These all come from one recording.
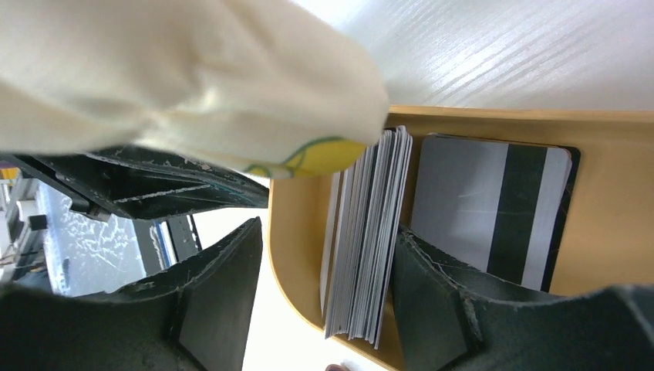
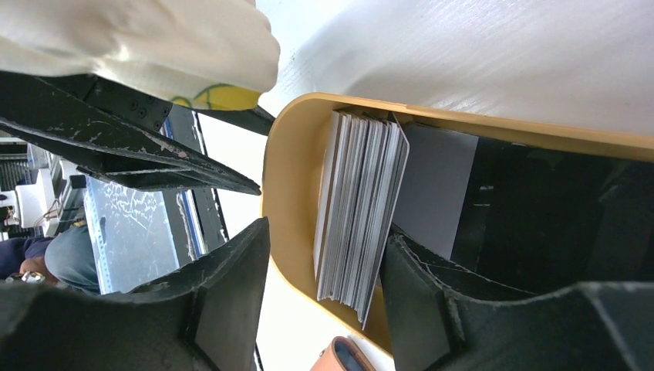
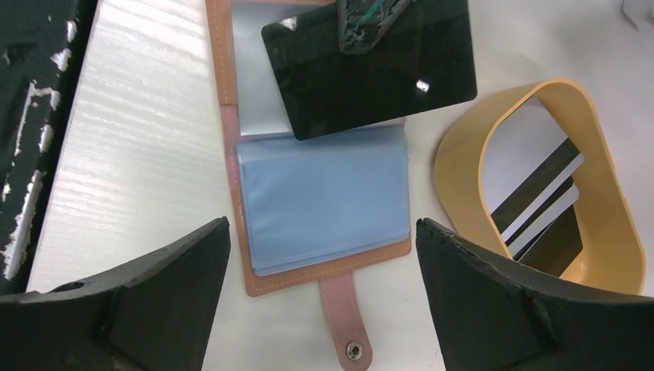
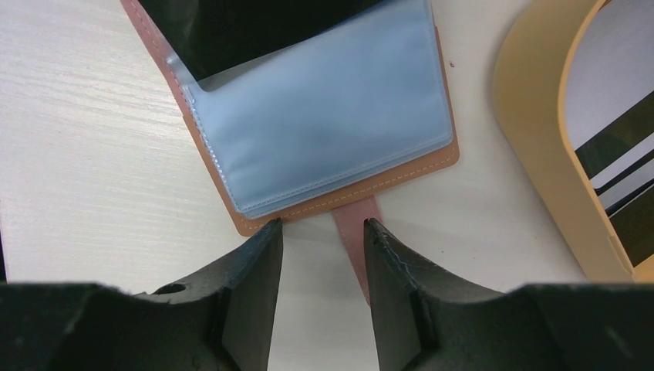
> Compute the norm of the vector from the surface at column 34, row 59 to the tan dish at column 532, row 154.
The actual distance between the surface at column 34, row 59 and the tan dish at column 532, row 154 is close to 19.0 centimeters.
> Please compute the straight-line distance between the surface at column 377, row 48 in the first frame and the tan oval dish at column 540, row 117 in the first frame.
distance from the surface at column 377, row 48 in the first frame to the tan oval dish at column 540, row 117 in the first frame is roughly 9.5 centimeters
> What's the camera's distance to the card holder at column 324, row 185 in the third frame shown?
The distance between the lens and the card holder at column 324, row 185 in the third frame shown is 17.6 centimeters.
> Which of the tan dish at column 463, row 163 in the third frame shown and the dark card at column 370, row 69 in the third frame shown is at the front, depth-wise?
Looking at the tan dish at column 463, row 163 in the third frame shown and the dark card at column 370, row 69 in the third frame shown, the camera sits closer to the dark card.
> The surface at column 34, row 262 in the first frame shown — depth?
Seen from the camera, the surface at column 34, row 262 in the first frame shown lies at a depth of 71.0 centimeters.
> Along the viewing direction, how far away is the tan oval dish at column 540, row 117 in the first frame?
The tan oval dish at column 540, row 117 in the first frame lies at roughly 10.1 centimeters from the camera.
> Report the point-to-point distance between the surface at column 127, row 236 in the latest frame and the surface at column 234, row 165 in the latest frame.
distance from the surface at column 127, row 236 in the latest frame to the surface at column 234, row 165 in the latest frame is roughly 6.1 centimeters
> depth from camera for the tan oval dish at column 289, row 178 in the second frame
The scene depth at the tan oval dish at column 289, row 178 in the second frame is 19.1 centimeters.
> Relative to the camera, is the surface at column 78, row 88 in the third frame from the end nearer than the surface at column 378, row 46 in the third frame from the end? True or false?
True.
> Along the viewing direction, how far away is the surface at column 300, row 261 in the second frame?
From the look of it, the surface at column 300, row 261 in the second frame is 19.3 centimeters from the camera.
